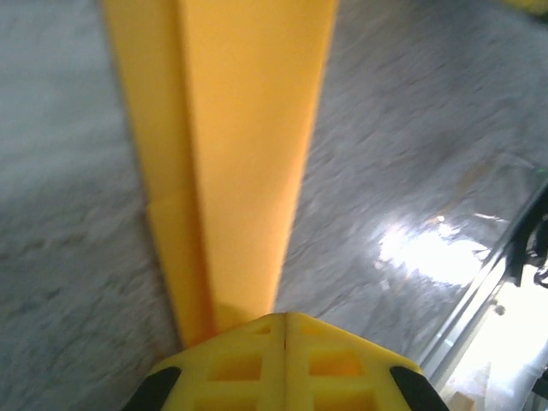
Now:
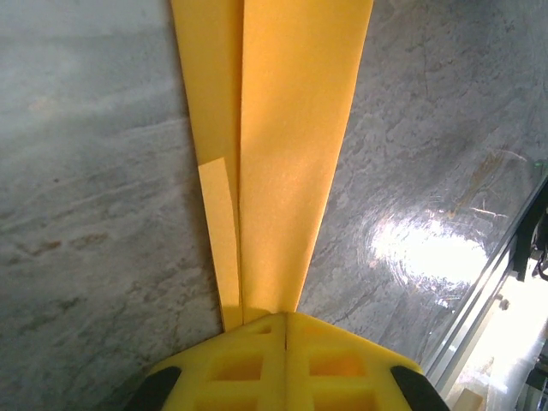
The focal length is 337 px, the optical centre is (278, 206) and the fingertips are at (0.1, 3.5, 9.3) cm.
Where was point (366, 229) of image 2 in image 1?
[339, 233]
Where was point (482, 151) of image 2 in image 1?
[467, 160]
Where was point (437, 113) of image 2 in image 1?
[413, 124]
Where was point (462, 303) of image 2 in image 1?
[451, 307]
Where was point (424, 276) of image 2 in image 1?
[406, 280]
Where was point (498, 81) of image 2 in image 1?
[483, 92]
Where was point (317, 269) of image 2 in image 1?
[288, 269]
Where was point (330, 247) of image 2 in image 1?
[301, 250]
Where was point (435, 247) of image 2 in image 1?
[417, 251]
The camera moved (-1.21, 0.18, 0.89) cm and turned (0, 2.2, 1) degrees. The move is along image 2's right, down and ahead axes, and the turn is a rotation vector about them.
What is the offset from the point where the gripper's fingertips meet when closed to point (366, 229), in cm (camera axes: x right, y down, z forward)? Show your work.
Same point in image 1: (339, 233)
Lens distortion: small
With the camera's turn undone = (339, 233) rotated by (0, -2.2, -1) degrees = (326, 232)
Shift in x = 326 - 366 = -40 px
Pixels from centre = 326 - 278 = 48 px
Depth = (focal length * move right - pixels from centre * move ahead) / shift = (337 * (-1.21) - 48 * 0.89) / (-40) = (-407.77 - 42.72) / (-40) = -450.49 / (-40) = 11.3 cm
Right of the camera = (x - centre x) * depth / focal length = (366 - 278) * 11.3 / 337 = 3.0 cm
Down from the camera = (y - centre y) * depth / focal length = (229 - 206) * 11.3 / 337 = 0.8 cm
Offset = (right, down, depth) - fingertips = (3.0, 0.8, 11.3) - (0.1, 3.5, 9.3) = (2.9, -2.7, 2.0) cm
Between the fingers? no
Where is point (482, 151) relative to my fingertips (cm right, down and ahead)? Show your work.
Same point in image 1: (467, 160)
Lens distortion: small
With the camera's turn undone = (467, 160) rotated by (0, -2.2, -1) degrees = (450, 158)
Shift in x = 450 - 482 = -32 px
Pixels from centre = 450 - 278 = 172 px
Depth = (focal length * move right - pixels from centre * move ahead) / shift = (337 * (-1.21) - 172 * 0.89) / (-32) = (-407.77 - 153.08) / (-32) = -560.85 / (-32) = 17.5 cm
Right of the camera = (x - centre x) * depth / focal length = (482 - 278) * 17.5 / 337 = 10.6 cm
Down from the camera = (y - centre y) * depth / focal length = (151 - 206) * 17.5 / 337 = -2.9 cm
Offset = (right, down, depth) - fingertips = (10.6, -2.9, 17.5) - (0.1, 3.5, 9.3) = (10.5, -6.4, 8.2) cm
Between the fingers? no
